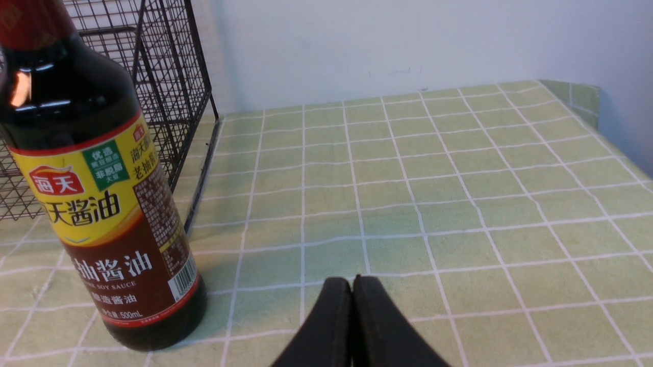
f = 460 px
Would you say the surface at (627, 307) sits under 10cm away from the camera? No
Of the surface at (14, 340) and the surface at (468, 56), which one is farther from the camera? The surface at (468, 56) is the more distant one.
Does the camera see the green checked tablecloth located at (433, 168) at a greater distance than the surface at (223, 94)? No
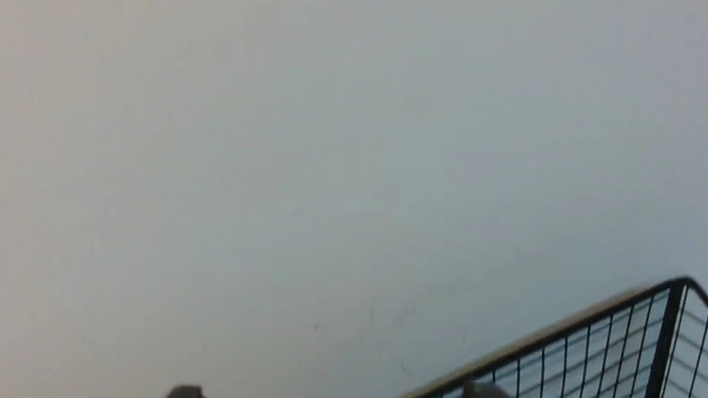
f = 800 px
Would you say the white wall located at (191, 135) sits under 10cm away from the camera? No
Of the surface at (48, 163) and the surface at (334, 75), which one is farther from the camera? The surface at (334, 75) is the more distant one.
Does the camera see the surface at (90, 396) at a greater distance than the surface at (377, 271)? No
